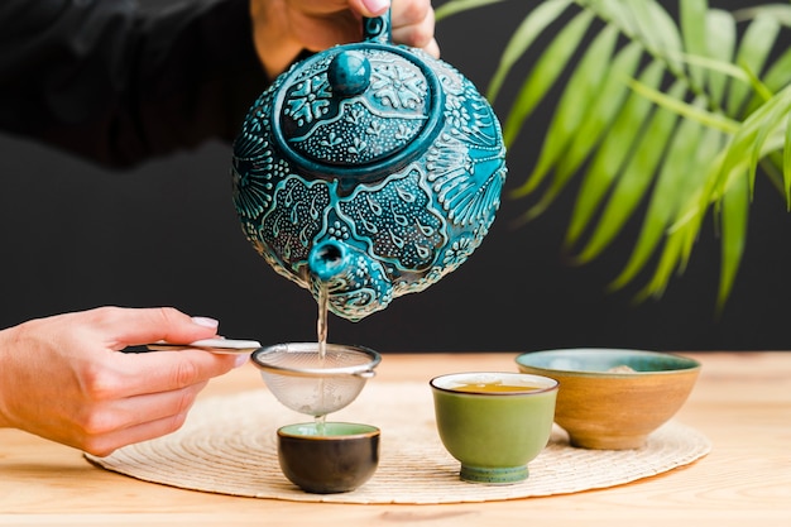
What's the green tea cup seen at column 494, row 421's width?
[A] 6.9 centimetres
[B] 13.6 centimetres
[A] 6.9 centimetres
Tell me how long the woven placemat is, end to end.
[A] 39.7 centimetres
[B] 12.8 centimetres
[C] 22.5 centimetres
[A] 39.7 centimetres
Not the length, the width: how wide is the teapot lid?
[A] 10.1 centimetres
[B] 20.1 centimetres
[A] 10.1 centimetres
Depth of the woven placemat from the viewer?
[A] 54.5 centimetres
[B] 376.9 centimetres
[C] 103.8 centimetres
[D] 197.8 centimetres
[C] 103.8 centimetres
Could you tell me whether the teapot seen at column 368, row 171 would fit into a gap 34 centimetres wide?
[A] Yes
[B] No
[A] Yes
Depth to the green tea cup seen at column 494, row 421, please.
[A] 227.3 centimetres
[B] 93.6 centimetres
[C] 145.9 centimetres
[B] 93.6 centimetres
